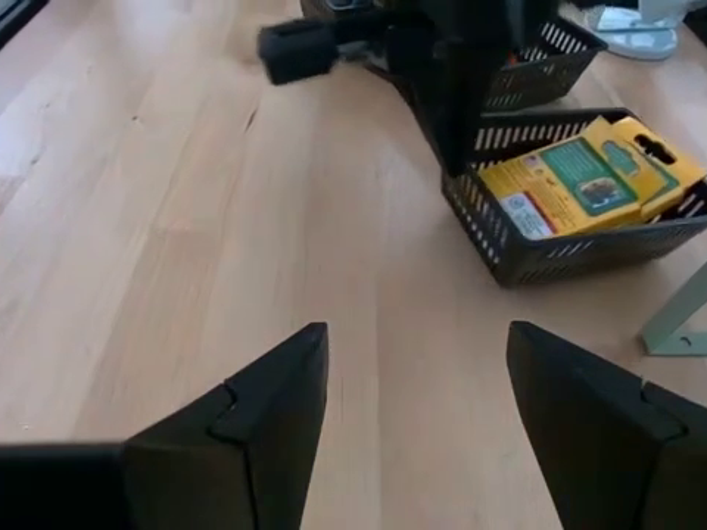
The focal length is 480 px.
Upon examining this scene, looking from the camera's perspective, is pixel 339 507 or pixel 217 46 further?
pixel 217 46

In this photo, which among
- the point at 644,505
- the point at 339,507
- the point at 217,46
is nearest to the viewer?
the point at 644,505

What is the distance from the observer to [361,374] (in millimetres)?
249

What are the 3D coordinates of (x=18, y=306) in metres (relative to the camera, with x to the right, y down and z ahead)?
(-0.180, 0.023, 0.266)

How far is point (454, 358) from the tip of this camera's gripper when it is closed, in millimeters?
157

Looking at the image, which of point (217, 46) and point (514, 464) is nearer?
point (514, 464)

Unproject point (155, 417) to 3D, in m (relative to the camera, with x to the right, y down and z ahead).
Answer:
(-0.093, 0.072, 0.231)

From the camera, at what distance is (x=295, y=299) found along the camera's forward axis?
0.908 feet

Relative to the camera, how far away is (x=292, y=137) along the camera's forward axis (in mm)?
371

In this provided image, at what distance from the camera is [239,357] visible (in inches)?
9.94

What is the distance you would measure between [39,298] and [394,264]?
200 mm

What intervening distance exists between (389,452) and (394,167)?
20.8 cm

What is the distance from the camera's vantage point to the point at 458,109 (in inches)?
10.12

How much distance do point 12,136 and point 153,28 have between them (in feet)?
0.600

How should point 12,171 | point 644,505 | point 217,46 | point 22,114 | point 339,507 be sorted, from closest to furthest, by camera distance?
point 644,505
point 339,507
point 12,171
point 22,114
point 217,46

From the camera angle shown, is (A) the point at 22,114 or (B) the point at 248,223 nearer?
(B) the point at 248,223

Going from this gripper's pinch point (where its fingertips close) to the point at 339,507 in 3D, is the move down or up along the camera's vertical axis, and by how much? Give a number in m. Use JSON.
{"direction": "down", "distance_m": 0.087}

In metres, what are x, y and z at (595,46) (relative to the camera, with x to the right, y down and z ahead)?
(0.205, -0.185, 0.391)

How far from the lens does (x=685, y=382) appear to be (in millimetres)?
252

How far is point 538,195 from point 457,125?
2.90 inches

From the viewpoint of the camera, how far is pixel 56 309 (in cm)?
26.6

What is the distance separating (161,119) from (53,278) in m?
0.157

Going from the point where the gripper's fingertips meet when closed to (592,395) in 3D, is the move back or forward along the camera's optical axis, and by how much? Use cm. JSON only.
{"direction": "back", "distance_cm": 3.8}

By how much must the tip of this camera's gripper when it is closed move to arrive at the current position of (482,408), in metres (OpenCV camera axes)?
(0.049, 0.055, 0.131)

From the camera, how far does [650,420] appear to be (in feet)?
0.200

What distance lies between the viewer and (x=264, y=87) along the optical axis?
414mm

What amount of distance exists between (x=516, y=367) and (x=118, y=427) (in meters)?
0.199
